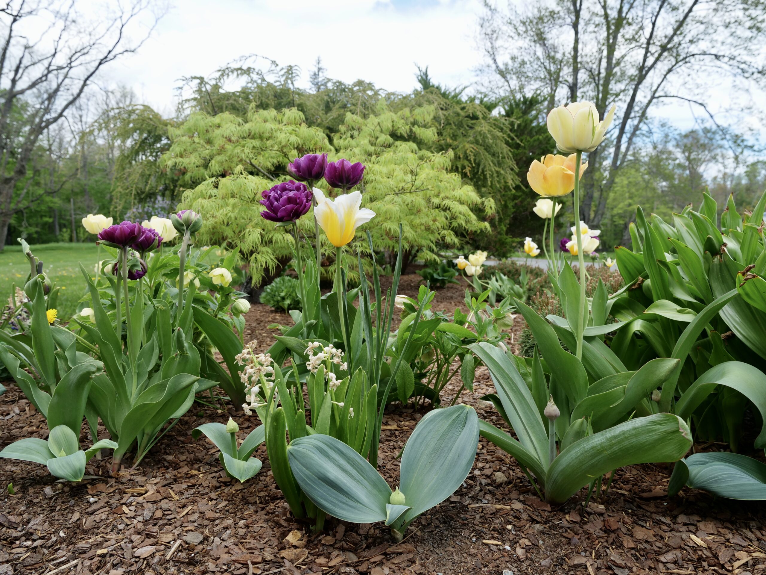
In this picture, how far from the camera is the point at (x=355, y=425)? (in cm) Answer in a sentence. The point at (x=355, y=425) sits about 72.6 centimeters away.
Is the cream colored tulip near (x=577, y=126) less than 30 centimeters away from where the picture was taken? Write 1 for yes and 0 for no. 0
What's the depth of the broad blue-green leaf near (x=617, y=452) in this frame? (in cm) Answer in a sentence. That's 65.4 centimeters.
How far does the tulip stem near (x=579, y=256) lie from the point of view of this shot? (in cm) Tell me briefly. Depth: 68.4 centimeters.
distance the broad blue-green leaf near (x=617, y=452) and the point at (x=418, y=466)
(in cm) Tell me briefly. About 23.8 centimeters apart.
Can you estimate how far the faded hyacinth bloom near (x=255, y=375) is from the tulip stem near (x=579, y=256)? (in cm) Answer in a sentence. I get 42.7 centimeters.
